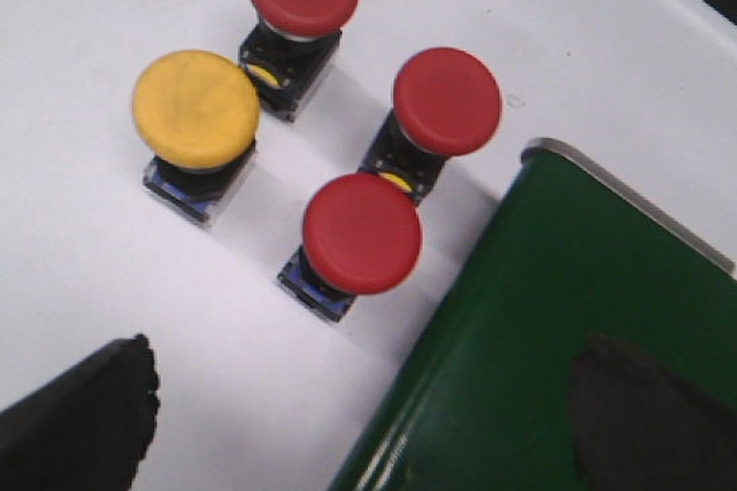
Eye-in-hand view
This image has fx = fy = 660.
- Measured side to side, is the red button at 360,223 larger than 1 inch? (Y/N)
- Y
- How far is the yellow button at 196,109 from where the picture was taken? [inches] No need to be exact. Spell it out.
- eight inches
